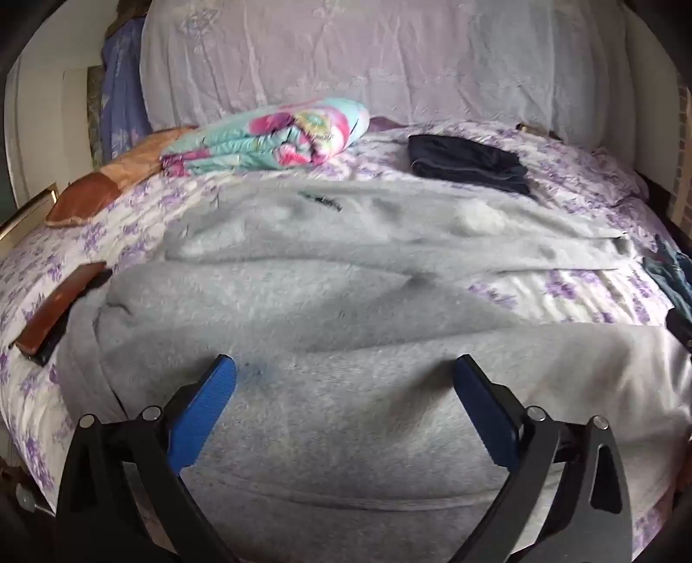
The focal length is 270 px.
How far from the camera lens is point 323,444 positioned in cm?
10.0

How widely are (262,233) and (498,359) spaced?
17.8cm

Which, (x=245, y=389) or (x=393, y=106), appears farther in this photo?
(x=393, y=106)

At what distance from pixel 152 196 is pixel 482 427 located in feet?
1.841

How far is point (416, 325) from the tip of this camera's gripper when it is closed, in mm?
44

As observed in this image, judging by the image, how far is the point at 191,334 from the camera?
126mm

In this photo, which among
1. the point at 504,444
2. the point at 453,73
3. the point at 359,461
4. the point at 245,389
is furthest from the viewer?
the point at 453,73

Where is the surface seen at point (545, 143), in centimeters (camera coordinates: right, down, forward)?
(59.3, -41.4, 53.3)

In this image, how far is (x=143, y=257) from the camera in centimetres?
24.0

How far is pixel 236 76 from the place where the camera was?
655 millimetres

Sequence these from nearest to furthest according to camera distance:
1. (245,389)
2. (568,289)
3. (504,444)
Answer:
(504,444), (245,389), (568,289)

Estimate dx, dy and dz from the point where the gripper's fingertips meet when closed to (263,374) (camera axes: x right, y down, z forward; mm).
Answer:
(-39, 9, -10)

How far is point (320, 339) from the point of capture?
138mm

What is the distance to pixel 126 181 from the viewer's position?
444mm

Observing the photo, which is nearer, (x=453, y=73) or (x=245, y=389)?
(x=245, y=389)

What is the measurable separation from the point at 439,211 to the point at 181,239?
260mm

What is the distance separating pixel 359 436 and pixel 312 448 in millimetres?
21

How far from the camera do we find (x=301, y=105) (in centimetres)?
55.6

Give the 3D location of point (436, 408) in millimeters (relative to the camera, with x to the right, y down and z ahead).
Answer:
(43, 57, 109)

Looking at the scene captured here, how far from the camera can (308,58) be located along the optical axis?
60.9 centimetres

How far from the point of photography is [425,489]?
83 mm

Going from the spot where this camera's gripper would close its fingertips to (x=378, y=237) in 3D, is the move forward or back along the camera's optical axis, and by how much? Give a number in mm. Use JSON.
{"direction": "forward", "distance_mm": 116}

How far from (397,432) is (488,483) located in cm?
5.1

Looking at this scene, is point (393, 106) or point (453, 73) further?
point (393, 106)

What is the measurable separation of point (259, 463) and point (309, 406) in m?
0.036

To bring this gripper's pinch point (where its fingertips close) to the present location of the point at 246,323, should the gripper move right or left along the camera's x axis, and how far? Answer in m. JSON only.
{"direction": "left", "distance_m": 0.054}

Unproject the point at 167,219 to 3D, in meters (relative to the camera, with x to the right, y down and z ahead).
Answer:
(-0.252, -0.092, 0.312)
